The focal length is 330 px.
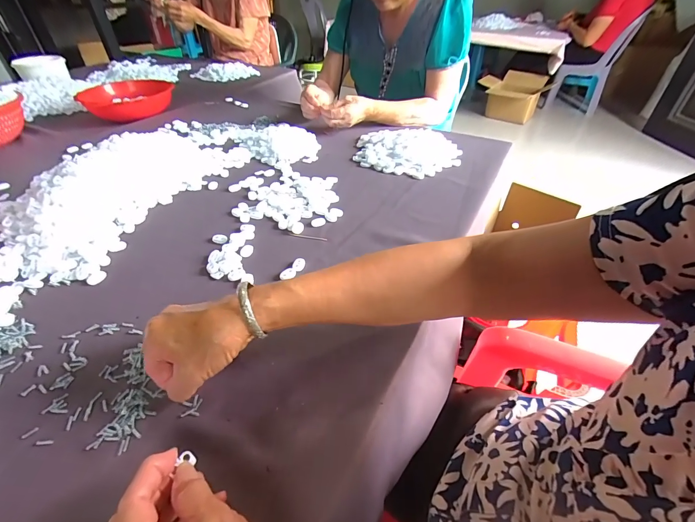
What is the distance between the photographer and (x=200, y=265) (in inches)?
18.01

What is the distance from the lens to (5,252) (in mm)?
462

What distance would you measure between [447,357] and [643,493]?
0.237 metres

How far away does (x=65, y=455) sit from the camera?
0.278 metres

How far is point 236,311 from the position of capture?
0.276 meters

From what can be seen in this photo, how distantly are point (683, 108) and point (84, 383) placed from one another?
2.929 metres

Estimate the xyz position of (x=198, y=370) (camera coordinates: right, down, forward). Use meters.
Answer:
(-0.124, 0.091, 0.274)

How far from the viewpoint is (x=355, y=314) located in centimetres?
30.7

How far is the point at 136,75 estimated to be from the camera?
1207 millimetres

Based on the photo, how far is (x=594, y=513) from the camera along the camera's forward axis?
186 millimetres

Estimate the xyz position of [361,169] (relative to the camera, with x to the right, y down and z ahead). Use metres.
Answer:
(0.029, -0.187, 0.675)

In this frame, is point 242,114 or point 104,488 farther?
point 242,114

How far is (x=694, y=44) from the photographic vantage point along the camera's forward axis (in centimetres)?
187.7

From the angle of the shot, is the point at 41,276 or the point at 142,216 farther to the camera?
the point at 142,216

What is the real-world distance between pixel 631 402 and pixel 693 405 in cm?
4.2

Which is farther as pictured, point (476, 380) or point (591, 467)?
point (476, 380)

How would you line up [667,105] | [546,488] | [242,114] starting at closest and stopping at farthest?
[546,488], [242,114], [667,105]

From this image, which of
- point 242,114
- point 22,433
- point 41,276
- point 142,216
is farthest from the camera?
point 242,114

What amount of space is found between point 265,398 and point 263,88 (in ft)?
3.961

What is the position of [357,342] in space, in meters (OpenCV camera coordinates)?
(0.011, 0.089, 0.359)

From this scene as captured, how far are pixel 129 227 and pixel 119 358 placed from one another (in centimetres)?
25.6

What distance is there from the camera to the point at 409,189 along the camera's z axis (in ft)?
2.021

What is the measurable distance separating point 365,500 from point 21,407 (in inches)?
13.01
